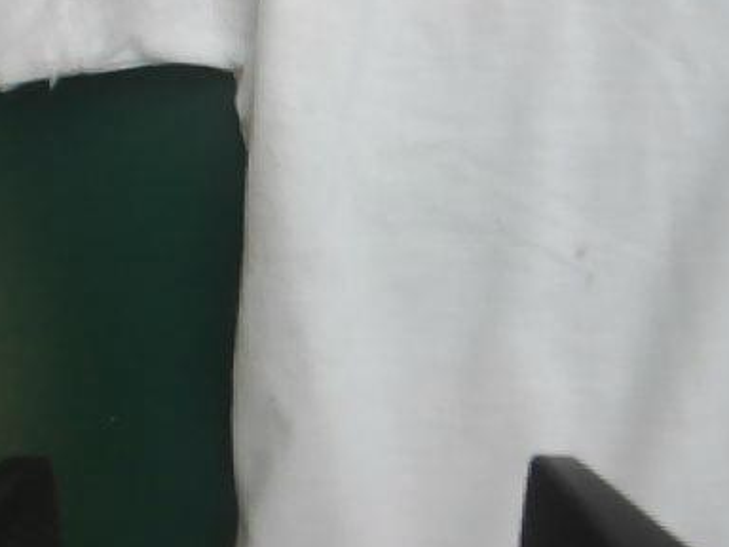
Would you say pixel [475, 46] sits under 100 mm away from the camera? no
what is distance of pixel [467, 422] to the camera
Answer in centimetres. 24.3 cm
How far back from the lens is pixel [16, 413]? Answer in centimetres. 23.6 cm
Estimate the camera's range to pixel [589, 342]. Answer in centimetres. 24.7 cm
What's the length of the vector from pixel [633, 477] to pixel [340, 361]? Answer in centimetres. 8.2 cm
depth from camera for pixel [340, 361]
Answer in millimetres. 238 mm
